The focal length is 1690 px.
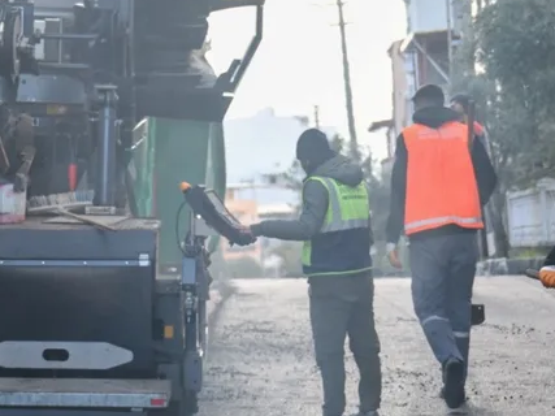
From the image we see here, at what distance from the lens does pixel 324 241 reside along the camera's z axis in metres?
9.02

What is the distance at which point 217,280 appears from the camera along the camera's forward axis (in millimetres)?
22277

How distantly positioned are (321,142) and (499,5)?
2156 centimetres

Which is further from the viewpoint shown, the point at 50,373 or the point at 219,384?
the point at 219,384

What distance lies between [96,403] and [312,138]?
2288 millimetres

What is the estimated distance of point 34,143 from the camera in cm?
880

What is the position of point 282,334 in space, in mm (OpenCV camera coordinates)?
(42, 1060, 14176)

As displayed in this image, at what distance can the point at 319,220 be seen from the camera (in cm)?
900

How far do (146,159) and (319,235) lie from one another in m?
2.38

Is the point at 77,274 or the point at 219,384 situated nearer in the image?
the point at 77,274

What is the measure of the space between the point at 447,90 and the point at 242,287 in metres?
19.5

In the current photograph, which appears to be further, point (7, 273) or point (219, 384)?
point (219, 384)

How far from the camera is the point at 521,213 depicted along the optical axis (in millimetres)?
33051

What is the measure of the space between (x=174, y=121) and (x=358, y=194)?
2.47 meters

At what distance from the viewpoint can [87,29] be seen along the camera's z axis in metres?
9.44

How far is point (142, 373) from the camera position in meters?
7.93

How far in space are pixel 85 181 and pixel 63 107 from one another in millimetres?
420

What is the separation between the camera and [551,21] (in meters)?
29.5

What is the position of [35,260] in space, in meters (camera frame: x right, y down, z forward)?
(-1.13, 0.25, 7.84)

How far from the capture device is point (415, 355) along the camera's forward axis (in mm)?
12090

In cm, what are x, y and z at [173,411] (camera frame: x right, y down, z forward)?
(-52, 103, 850)
